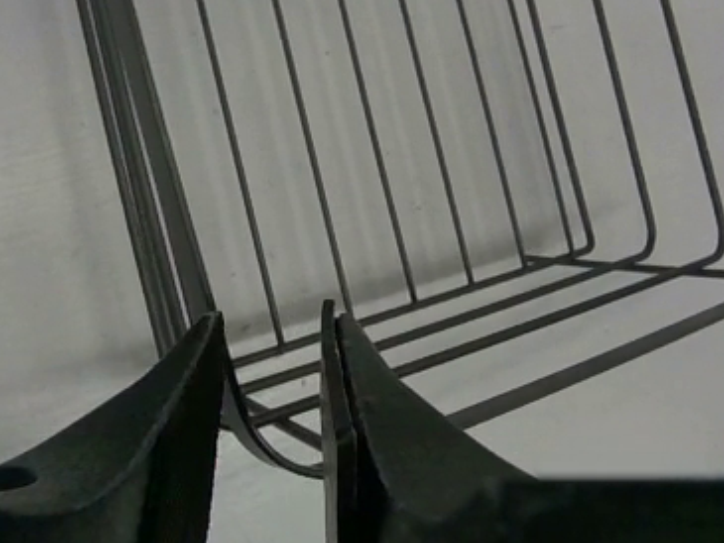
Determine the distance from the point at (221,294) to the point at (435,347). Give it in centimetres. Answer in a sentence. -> Taking depth into account, the point at (221,294) and the point at (435,347) are 9.9 centimeters apart.
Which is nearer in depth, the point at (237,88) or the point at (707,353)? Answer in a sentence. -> Between the point at (237,88) and the point at (707,353), the one that comes first in depth is the point at (237,88).
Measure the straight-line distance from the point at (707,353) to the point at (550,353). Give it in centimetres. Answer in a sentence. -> The distance separating the point at (707,353) and the point at (550,353) is roughly 12.1 centimeters.
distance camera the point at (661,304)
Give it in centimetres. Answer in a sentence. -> From the viewpoint of this photo, the point at (661,304) is 41.7 centimeters away.
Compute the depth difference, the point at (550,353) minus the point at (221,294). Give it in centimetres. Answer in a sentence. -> Seen from the camera, the point at (550,353) lies further off than the point at (221,294) by about 9.0 centimeters.
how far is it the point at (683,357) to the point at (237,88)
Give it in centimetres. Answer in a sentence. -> The straight-line distance between the point at (683,357) and the point at (237,88) is 28.0 centimeters.
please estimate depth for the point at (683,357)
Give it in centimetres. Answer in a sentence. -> In this image, the depth of the point at (683,357) is roughly 42.2 centimeters.
